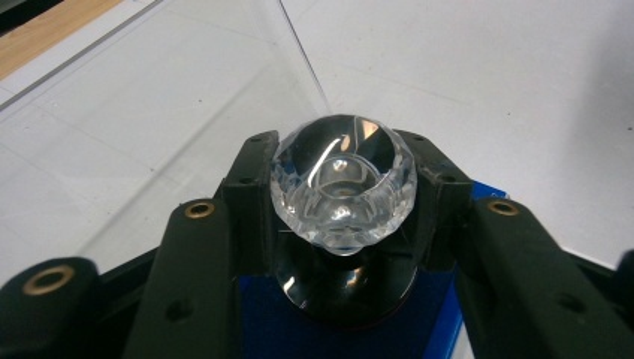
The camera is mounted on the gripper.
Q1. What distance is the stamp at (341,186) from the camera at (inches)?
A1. 3.5

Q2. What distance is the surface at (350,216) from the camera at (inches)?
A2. 3.4

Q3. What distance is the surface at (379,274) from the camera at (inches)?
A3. 3.9

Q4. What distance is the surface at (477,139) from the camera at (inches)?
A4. 6.7

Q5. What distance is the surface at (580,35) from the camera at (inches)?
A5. 8.4

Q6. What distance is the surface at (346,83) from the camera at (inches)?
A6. 7.9

